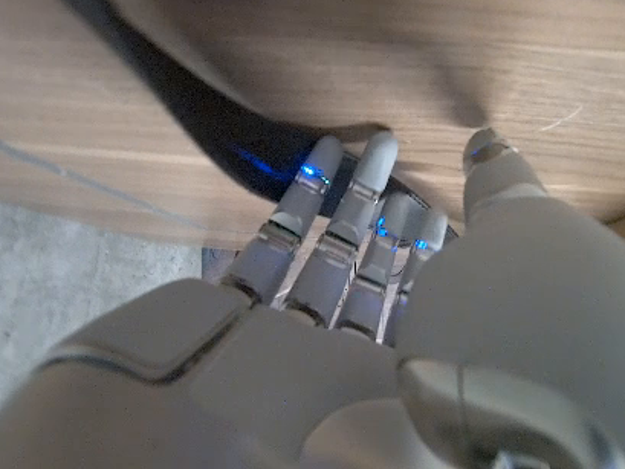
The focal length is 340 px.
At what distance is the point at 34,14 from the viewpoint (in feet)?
0.43

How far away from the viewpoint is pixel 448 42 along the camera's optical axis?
0.10m

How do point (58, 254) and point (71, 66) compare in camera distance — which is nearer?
point (71, 66)

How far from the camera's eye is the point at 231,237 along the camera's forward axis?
2.003ft

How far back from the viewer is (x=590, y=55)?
9.7 cm

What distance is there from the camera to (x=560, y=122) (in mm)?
132

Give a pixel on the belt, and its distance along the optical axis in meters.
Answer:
[216, 113], 0.172 meters

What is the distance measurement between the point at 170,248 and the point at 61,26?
71.4 centimetres

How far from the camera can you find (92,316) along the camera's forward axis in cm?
73.4

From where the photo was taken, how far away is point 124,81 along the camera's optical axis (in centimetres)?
16.2

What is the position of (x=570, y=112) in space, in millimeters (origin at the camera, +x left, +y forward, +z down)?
(-104, 124, -46)

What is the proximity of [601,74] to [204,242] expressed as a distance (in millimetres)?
668

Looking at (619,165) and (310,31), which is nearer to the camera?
(310,31)

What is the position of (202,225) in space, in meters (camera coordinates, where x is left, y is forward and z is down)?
(0.151, 0.517, -0.010)

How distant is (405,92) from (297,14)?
4.9cm

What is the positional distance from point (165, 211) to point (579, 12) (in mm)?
437

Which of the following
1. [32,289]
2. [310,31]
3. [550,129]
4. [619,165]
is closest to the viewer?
[310,31]

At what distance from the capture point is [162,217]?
494mm
